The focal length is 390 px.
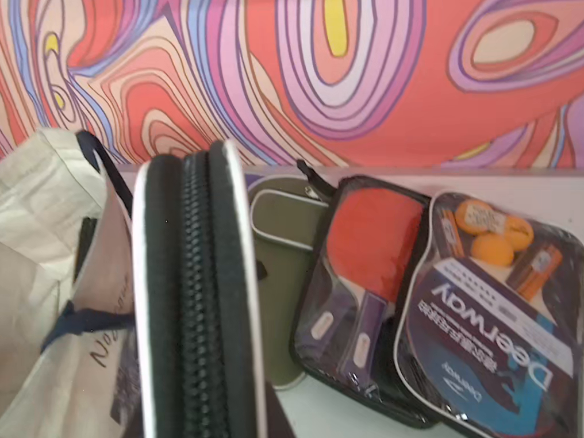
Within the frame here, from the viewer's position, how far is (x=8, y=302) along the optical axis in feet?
1.40

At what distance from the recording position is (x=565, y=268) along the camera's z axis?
53.2 cm

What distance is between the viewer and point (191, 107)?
61.9 cm

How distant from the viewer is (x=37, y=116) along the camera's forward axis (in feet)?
2.11

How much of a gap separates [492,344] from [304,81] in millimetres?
375

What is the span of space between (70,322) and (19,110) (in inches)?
23.11

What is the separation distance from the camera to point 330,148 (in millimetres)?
672

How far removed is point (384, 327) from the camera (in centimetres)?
47.3

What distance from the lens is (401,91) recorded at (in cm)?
59.0

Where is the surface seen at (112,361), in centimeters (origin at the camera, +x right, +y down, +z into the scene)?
(-13.9, 10.3, 28.4)

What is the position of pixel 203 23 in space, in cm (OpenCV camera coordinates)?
(-12.7, -26.0, 51.9)

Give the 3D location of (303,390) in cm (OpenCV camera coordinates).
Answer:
(0.6, 17.9, 46.7)

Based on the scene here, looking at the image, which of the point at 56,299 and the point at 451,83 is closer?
the point at 56,299

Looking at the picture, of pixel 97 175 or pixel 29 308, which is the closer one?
pixel 97 175

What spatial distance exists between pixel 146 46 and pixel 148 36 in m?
0.02

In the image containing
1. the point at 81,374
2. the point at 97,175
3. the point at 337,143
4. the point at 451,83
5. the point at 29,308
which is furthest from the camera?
the point at 337,143

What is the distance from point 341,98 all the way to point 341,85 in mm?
20

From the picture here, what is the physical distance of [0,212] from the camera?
38.4 centimetres

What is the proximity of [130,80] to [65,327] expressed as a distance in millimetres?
454

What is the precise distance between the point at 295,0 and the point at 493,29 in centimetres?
24.2

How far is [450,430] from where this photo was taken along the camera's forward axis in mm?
453

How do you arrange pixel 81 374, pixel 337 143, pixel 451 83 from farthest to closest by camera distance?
pixel 337 143, pixel 451 83, pixel 81 374

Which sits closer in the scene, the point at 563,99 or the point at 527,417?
the point at 527,417
